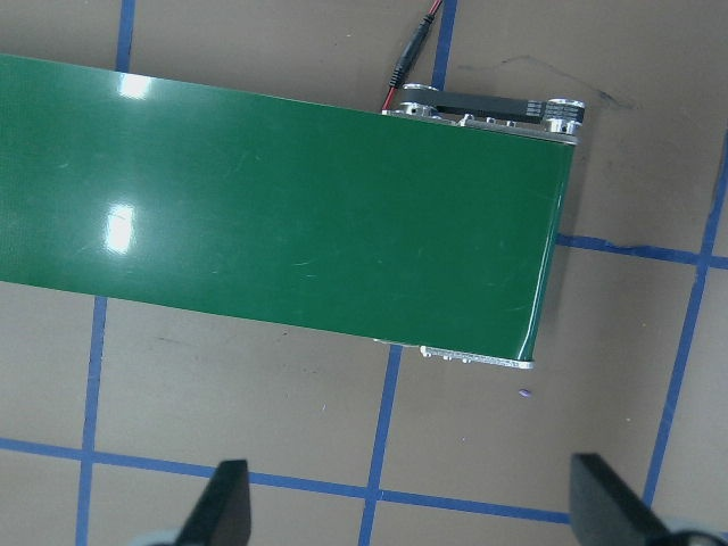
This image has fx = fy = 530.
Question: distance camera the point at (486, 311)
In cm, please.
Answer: 35.9 centimetres.

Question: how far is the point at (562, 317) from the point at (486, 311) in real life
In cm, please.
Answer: 10.6 centimetres.

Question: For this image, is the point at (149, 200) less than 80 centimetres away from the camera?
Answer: Yep.

